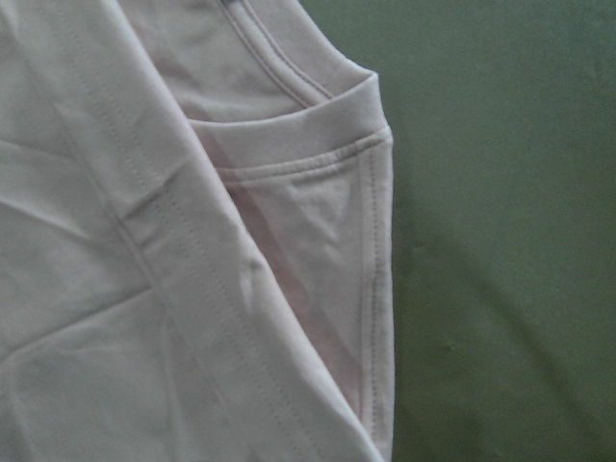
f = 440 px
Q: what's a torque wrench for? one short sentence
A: It tightens a bolt or nut to a set torque.
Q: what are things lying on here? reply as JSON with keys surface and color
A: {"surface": "plain, mostly smooth surface", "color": "green"}
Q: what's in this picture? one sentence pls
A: A pale pink, light fabric garment with a stitched neckband is folded on a plain green surface.
Q: How far back from the lens is pixel (x=528, y=373)? Answer in millimetres. Just the number.
A: 155
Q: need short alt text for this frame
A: Close-up of a folded pale pink garment against a green background.
Q: I need to know: is pixel (x=500, y=376) over 300 millimeters from the camera? Reply YES or NO.
A: NO
Q: Would the collar at (x=299, y=135) be more than 300 millimeters from the camera in this shot? Reply YES or NO.
A: NO
